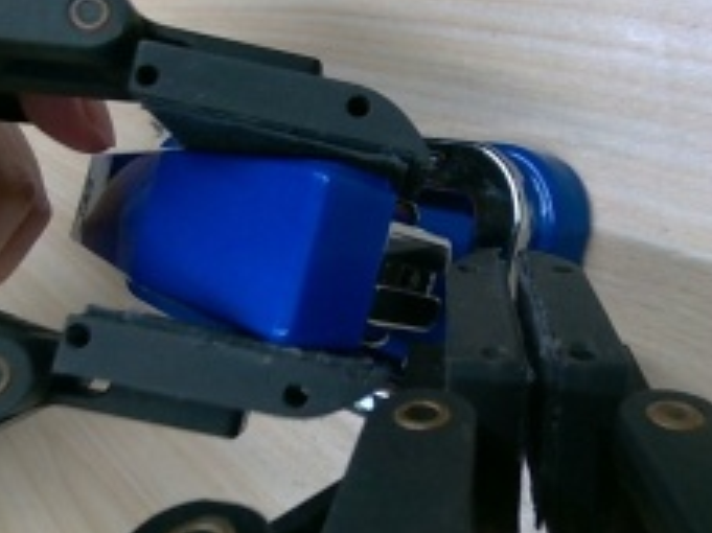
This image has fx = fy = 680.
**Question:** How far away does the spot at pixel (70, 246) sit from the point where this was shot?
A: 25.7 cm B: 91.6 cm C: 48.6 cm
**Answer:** A: 25.7 cm

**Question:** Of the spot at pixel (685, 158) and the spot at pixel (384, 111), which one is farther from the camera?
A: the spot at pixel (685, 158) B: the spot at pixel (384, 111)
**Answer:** A: the spot at pixel (685, 158)

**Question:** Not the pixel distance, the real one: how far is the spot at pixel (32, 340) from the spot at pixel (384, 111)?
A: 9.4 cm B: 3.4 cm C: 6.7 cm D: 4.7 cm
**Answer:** D: 4.7 cm

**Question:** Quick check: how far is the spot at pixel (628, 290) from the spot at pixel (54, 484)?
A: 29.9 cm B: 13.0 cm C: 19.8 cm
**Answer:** C: 19.8 cm

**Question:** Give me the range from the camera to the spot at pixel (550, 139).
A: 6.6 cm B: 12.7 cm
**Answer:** B: 12.7 cm

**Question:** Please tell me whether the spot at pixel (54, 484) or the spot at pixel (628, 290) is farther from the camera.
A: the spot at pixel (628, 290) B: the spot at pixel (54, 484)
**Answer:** B: the spot at pixel (54, 484)

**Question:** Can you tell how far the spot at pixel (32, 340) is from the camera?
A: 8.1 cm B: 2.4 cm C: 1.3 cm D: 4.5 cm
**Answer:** A: 8.1 cm

